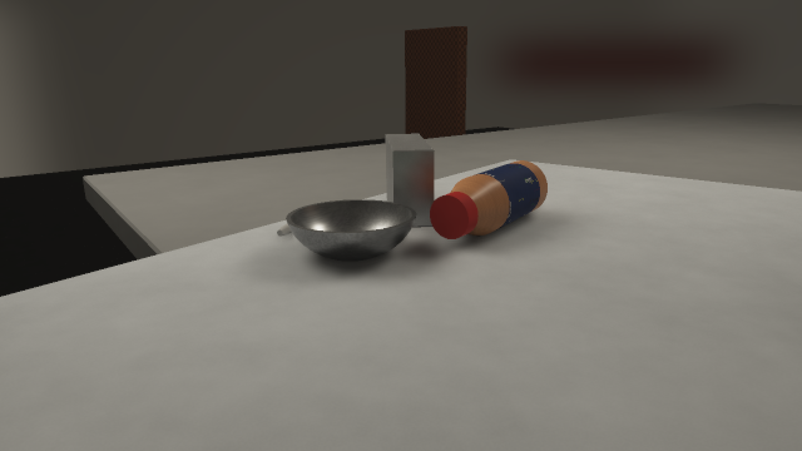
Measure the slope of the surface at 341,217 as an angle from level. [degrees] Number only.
56
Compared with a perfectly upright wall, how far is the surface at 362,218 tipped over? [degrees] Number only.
36
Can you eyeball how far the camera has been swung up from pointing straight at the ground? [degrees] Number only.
74
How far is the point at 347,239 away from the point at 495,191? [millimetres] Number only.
116
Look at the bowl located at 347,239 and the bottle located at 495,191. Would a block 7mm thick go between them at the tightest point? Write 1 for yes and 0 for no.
1
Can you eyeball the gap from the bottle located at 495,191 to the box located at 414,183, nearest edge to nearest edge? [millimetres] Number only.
15
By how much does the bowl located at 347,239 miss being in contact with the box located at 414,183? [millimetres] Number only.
19
